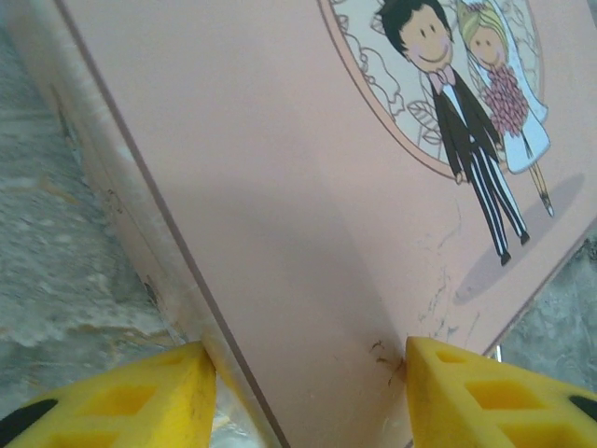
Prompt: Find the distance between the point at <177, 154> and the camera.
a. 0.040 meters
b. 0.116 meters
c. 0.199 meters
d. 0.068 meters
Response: d

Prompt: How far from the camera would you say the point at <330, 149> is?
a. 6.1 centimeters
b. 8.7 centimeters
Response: b

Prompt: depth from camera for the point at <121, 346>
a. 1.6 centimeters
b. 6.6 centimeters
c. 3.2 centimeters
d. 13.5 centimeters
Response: d

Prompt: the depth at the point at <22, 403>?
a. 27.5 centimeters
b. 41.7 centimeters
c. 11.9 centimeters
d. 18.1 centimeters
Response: c

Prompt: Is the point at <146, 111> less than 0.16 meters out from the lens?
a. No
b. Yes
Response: b

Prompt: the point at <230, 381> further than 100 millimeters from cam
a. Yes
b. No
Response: b

